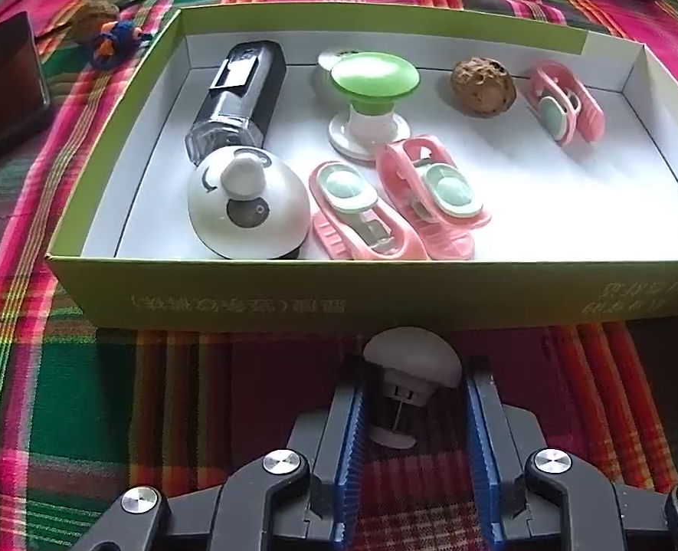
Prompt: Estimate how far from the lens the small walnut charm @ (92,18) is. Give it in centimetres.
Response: Approximately 21.9 cm

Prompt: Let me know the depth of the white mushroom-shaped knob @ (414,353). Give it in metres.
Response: Approximately 0.113 m

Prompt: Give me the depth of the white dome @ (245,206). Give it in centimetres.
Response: Approximately 13.9 cm

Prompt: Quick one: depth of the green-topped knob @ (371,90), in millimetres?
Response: Approximately 156 mm

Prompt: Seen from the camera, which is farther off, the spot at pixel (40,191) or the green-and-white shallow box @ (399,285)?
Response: The spot at pixel (40,191)

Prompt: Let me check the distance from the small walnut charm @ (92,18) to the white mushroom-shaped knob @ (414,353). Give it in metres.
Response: Approximately 0.259 m

